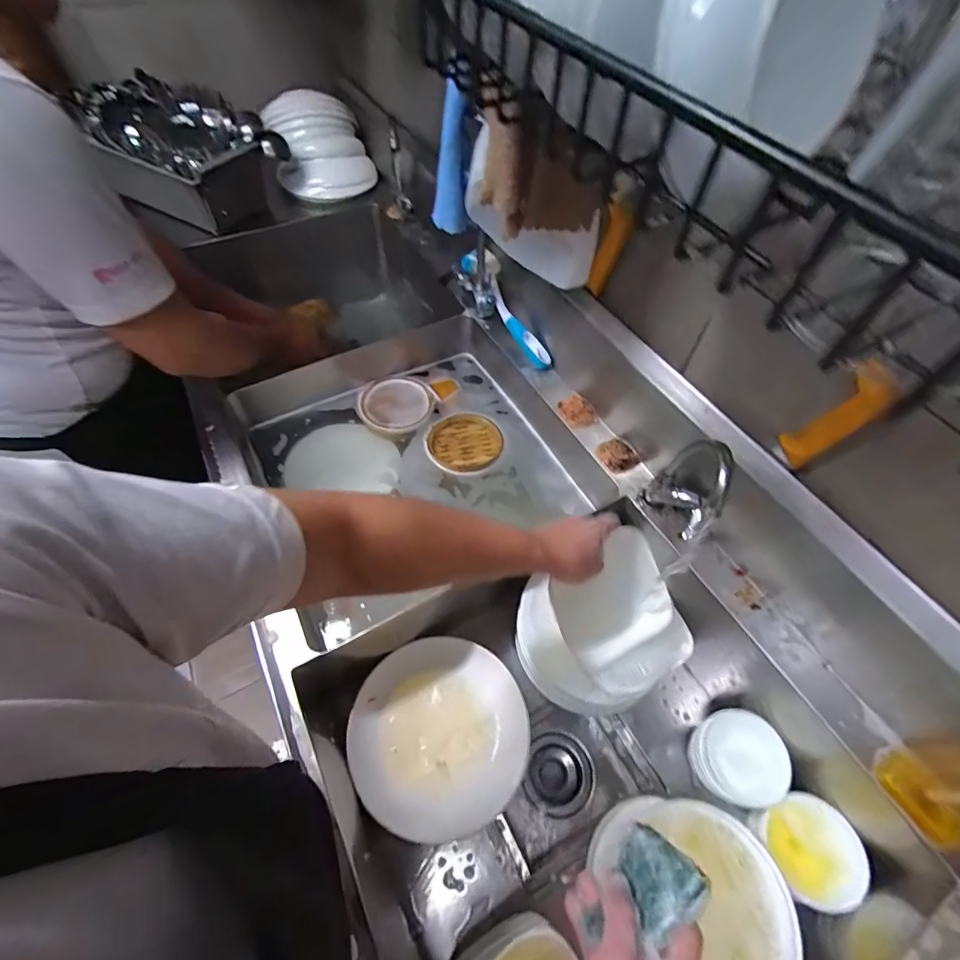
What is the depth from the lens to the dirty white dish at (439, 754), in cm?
66.2
